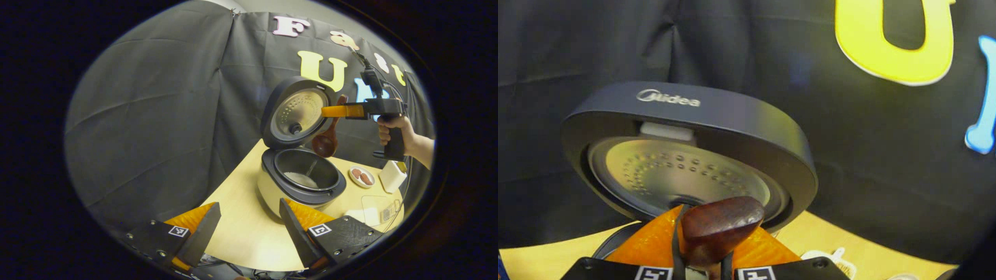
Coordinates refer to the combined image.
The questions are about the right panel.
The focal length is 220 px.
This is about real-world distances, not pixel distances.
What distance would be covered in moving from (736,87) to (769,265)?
0.699 metres

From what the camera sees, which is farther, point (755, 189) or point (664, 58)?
point (664, 58)

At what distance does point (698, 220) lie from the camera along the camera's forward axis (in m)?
0.077

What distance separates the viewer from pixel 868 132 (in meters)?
0.520

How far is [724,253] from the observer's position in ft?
0.271

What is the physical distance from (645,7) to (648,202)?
32.15 inches

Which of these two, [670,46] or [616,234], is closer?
[616,234]

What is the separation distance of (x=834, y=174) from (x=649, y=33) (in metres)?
0.861

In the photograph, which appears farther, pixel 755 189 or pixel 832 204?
pixel 832 204

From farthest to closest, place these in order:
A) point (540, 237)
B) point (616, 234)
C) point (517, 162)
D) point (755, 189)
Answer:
point (540, 237), point (517, 162), point (616, 234), point (755, 189)

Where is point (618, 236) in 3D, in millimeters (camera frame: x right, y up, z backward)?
(-228, -221, -327)

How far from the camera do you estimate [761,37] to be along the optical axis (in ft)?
2.020

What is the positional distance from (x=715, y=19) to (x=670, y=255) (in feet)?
2.654

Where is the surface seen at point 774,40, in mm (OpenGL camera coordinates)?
(98, 337, -602)

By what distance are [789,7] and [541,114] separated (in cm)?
93.7

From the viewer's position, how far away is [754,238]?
0.105 meters

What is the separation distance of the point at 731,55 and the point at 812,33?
0.293 metres

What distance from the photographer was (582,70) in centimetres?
56.5

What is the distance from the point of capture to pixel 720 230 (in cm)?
7.4

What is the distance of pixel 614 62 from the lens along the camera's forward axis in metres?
0.643

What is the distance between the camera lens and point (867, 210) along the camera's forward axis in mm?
555

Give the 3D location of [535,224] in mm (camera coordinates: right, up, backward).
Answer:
(-929, -511, -576)

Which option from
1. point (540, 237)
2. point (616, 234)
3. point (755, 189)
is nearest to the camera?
point (755, 189)
